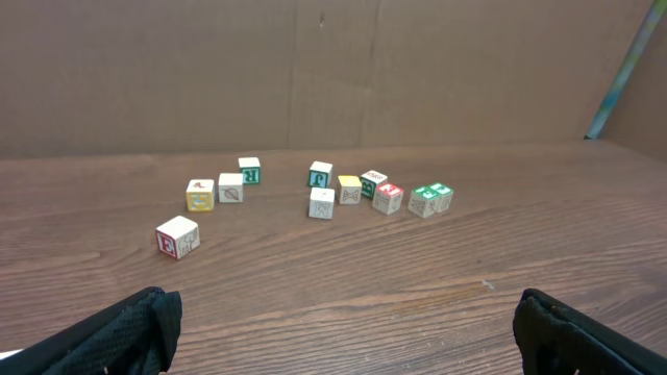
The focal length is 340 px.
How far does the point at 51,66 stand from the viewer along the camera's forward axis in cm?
47.7

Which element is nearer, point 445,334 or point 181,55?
point 445,334

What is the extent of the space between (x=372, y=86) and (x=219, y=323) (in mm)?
496

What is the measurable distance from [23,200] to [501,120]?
86.8cm

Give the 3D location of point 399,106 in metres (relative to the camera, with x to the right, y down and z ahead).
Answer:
(0.130, -0.163, 0.676)

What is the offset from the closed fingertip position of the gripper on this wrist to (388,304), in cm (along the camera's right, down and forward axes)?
(5.3, 7.9, 23.2)

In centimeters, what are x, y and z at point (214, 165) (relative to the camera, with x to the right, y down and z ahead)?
(-19.5, -3.8, 54.8)

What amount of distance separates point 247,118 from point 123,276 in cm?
34.4

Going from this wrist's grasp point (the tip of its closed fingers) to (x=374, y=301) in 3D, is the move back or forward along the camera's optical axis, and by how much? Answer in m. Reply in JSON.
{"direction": "forward", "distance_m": 0.234}

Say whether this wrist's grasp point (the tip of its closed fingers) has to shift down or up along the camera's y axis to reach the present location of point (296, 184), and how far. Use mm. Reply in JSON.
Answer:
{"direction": "up", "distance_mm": 39}

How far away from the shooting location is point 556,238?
463 millimetres

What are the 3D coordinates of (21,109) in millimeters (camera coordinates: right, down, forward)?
(-459, -115, 491)

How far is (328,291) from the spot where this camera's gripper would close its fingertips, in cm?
24.8

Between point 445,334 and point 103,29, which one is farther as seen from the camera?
point 103,29

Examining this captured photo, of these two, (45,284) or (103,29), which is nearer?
(45,284)

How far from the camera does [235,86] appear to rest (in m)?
0.562

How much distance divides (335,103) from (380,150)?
0.134 meters

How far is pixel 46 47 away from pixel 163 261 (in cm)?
37.3

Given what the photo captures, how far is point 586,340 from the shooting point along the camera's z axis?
0.068 metres

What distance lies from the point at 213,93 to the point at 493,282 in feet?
1.619

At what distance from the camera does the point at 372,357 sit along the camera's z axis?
0.275m

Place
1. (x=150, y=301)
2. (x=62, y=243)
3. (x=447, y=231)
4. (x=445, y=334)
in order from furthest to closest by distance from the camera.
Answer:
(x=447, y=231)
(x=62, y=243)
(x=445, y=334)
(x=150, y=301)

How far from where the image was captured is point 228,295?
0.316m

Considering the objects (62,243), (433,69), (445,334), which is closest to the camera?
(445,334)

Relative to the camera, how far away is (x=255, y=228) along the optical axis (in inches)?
16.14

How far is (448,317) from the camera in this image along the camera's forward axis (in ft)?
1.052

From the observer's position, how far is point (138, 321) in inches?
3.15
